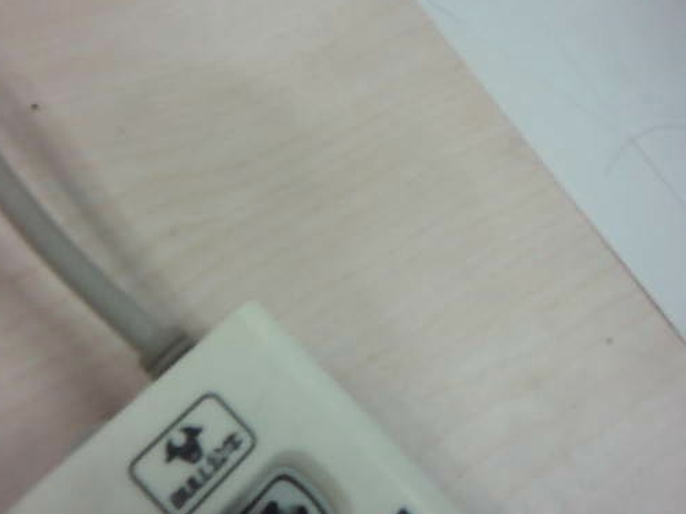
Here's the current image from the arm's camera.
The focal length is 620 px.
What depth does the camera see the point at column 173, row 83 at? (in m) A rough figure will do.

Around 0.16 m.

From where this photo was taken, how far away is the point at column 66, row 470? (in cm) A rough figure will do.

Looks like 9 cm.

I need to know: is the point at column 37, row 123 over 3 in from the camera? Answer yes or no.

yes

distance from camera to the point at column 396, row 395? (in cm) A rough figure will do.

Roughly 14 cm.

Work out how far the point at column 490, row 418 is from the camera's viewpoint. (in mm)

Roughly 149 mm from the viewpoint.

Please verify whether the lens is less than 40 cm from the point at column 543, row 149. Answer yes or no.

yes

